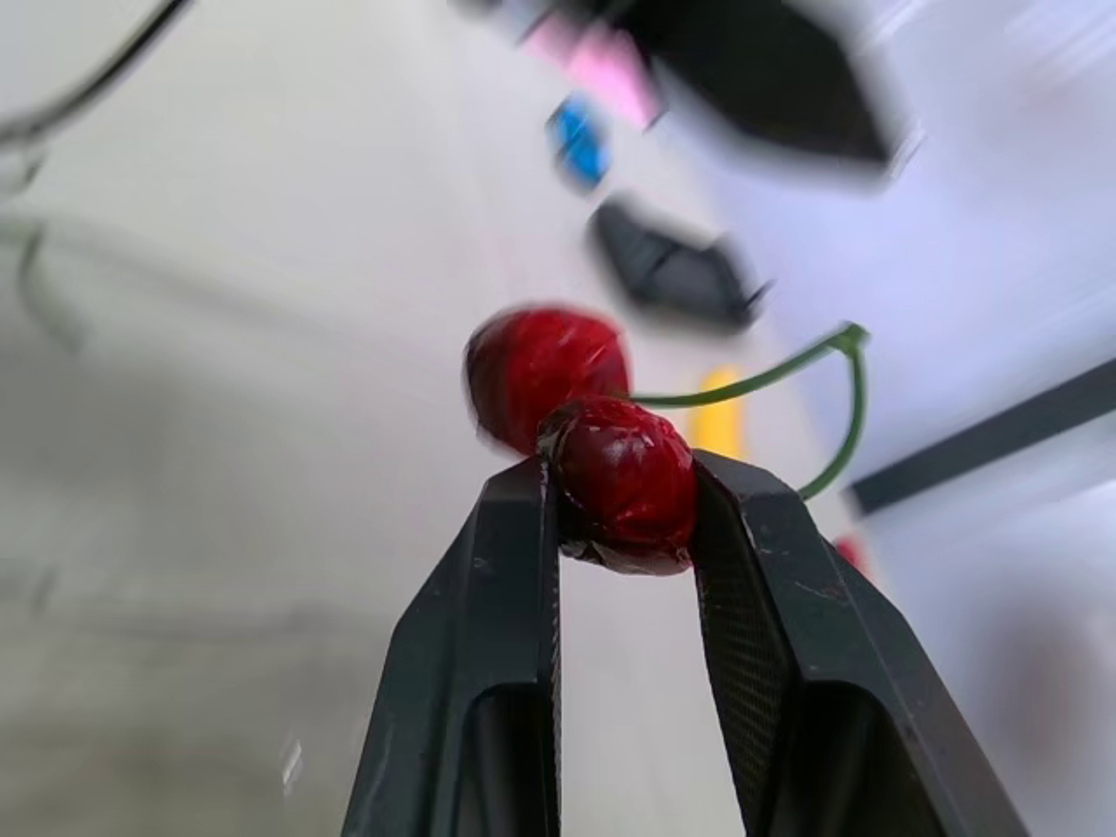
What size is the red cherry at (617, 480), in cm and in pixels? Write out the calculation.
Actual size ≈ 2.3 cm
Edges: (617, 400), (617, 571)
Size in pixels = 571 − 400 = 171 px
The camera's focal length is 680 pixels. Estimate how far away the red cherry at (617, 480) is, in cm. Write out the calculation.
Distance from the camera = focal length × actual size ÷ size in pixels = 680 × 2.3 ÷ 171 = 9.1 cm
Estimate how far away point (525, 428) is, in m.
0.11
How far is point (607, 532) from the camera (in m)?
0.09
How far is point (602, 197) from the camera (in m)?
0.63
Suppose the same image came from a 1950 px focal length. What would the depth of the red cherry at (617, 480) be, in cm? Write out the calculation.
Distance from the camera = focal length × actual size ÷ size in pixels = 1950 × 2.3 ÷ 171 = 26.2 cm
